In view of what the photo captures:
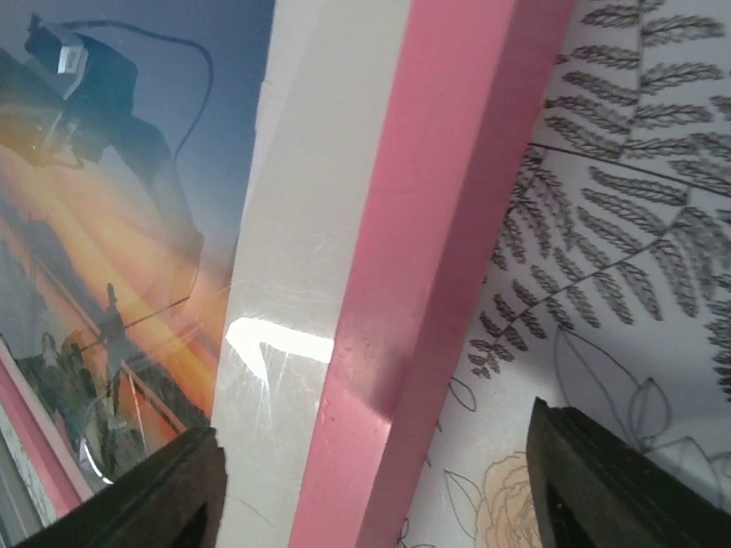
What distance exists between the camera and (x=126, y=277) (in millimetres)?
209

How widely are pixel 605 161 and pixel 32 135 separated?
29.4 centimetres

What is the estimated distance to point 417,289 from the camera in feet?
0.327

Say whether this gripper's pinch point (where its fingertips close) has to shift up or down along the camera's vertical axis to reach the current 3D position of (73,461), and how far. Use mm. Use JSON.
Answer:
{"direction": "down", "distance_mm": 75}

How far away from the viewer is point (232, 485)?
6.79 inches

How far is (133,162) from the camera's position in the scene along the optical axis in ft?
0.638

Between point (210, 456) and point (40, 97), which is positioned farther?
point (40, 97)

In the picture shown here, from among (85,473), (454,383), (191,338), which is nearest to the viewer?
(454,383)

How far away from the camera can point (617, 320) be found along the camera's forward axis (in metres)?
0.087

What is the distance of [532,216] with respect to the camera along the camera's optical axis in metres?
0.095

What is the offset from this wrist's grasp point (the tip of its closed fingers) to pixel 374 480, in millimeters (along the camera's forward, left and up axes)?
(17, 0, -13)

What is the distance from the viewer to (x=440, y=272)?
0.319 feet

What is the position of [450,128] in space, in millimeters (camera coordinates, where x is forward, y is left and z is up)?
(91, -16, 27)

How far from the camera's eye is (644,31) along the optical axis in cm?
8.0

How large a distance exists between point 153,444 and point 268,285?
0.113m

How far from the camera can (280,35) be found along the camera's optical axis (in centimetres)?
13.1

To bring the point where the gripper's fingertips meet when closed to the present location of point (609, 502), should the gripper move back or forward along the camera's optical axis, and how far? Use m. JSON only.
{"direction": "back", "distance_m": 0.027}

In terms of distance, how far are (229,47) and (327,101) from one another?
46 millimetres

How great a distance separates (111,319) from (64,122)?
0.325 feet

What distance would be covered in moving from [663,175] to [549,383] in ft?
0.142

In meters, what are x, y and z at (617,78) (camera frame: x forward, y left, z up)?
(0.083, -0.043, 0.033)

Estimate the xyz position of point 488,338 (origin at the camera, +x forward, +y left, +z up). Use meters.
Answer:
(0.105, -0.026, -0.014)

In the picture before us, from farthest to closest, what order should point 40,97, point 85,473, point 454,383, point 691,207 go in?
point 85,473 → point 40,97 → point 454,383 → point 691,207

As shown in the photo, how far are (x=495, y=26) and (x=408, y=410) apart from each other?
78mm

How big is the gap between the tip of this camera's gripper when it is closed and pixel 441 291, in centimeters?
3.4

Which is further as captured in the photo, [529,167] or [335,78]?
[335,78]
